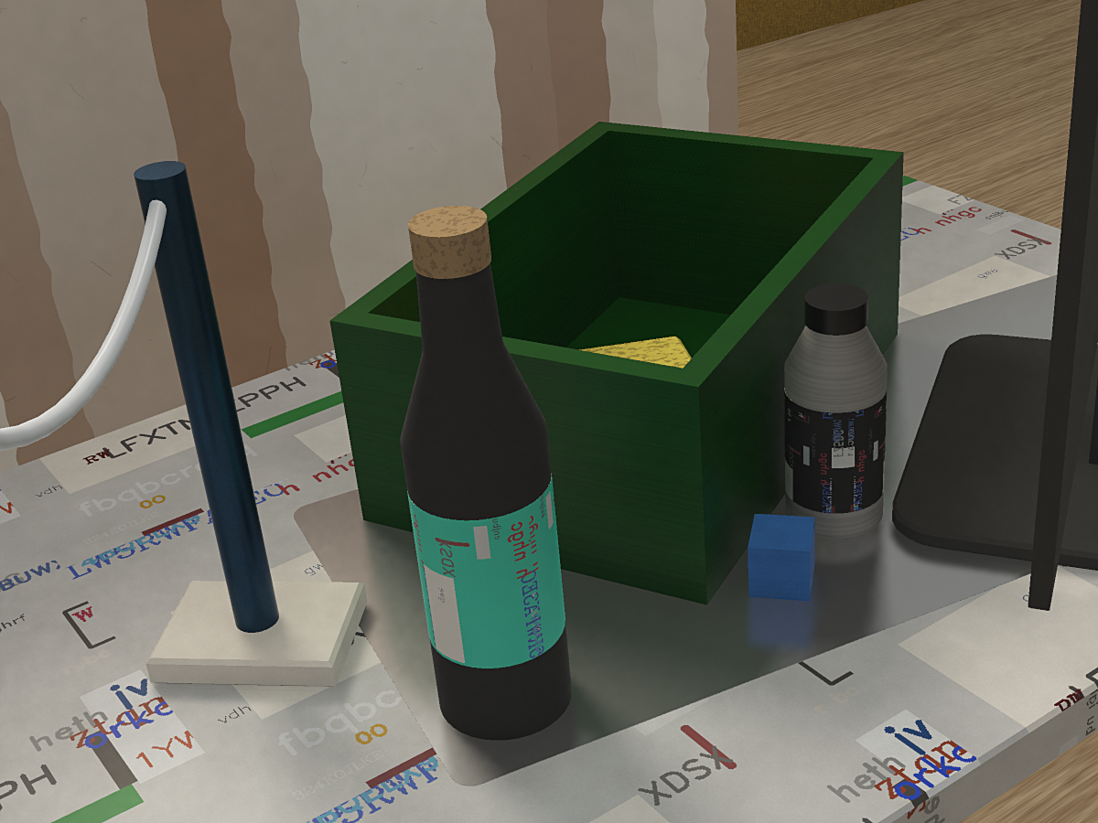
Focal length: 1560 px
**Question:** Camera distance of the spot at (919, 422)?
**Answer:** ~34.6 inches

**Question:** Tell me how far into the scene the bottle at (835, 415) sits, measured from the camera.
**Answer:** ~29.6 inches

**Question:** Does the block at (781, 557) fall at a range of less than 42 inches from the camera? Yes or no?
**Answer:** yes

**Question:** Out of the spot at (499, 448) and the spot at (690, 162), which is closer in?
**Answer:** the spot at (499, 448)

